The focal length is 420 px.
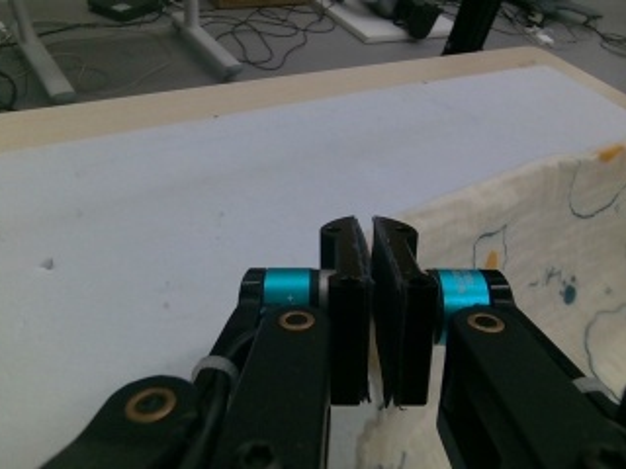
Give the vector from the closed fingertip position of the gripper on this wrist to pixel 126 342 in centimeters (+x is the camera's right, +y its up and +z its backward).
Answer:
(-8.9, -3.8, -6.2)

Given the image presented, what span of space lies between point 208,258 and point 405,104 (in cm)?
23.0

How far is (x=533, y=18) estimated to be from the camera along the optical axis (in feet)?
8.86

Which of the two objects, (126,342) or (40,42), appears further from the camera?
(40,42)

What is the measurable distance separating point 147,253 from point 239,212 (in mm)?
54

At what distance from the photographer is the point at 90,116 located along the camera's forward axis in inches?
11.49

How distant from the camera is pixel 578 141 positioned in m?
0.36

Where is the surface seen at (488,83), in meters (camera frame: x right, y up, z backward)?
(0.174, 0.150, -0.415)

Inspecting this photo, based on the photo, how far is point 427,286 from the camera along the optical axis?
7.5 cm

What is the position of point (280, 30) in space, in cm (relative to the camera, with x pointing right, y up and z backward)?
(-15.2, 96.9, -200.1)

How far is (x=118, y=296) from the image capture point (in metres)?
0.19

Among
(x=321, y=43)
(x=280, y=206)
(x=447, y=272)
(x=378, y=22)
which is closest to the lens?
(x=447, y=272)

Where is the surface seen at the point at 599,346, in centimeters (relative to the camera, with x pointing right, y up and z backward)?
(14.3, -5.6, -20.7)

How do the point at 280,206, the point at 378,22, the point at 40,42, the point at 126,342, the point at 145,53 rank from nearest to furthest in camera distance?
1. the point at 126,342
2. the point at 280,206
3. the point at 40,42
4. the point at 145,53
5. the point at 378,22

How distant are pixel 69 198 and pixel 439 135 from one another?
0.841 feet

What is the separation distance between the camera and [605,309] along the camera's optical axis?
0.727 ft

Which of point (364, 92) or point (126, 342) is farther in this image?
point (364, 92)

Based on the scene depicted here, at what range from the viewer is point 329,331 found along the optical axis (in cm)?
6.8

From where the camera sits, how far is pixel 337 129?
1.016 feet

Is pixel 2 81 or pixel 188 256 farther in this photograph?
pixel 2 81

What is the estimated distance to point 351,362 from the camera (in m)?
0.08

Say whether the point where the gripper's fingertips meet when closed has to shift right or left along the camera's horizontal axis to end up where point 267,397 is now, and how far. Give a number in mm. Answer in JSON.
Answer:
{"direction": "left", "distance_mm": 19}

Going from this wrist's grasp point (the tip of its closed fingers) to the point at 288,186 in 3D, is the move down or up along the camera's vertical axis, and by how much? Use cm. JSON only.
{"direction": "up", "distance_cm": 3.5}

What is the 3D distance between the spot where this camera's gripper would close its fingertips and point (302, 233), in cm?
12.2

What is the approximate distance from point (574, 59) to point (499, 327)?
2896 millimetres
